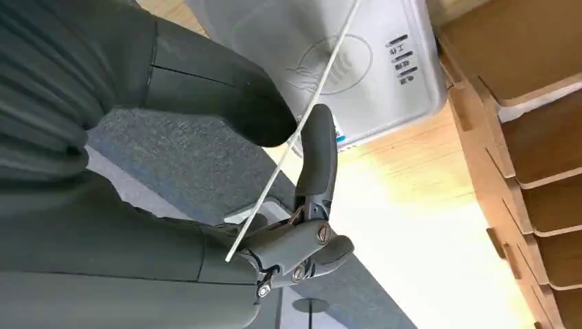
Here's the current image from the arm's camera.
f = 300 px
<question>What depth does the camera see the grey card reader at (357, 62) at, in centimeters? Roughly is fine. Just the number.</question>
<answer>13</answer>
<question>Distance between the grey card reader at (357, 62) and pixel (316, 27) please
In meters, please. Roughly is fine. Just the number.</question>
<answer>0.02</answer>
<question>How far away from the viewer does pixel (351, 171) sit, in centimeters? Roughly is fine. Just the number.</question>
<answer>22</answer>
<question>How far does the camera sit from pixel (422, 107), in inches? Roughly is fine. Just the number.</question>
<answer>6</answer>
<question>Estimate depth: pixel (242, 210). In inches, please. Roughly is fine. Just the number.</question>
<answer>59</answer>
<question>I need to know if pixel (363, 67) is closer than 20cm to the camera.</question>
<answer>yes</answer>
